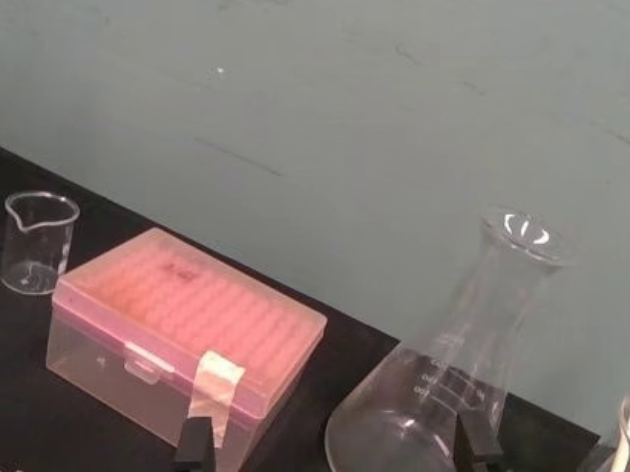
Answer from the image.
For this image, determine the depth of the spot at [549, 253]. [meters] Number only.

0.25

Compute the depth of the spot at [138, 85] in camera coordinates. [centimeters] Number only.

72

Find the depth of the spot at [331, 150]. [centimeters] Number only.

67

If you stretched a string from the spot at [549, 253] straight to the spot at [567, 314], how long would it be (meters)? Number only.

0.45

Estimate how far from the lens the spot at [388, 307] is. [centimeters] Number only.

72

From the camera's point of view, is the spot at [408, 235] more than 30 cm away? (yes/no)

yes

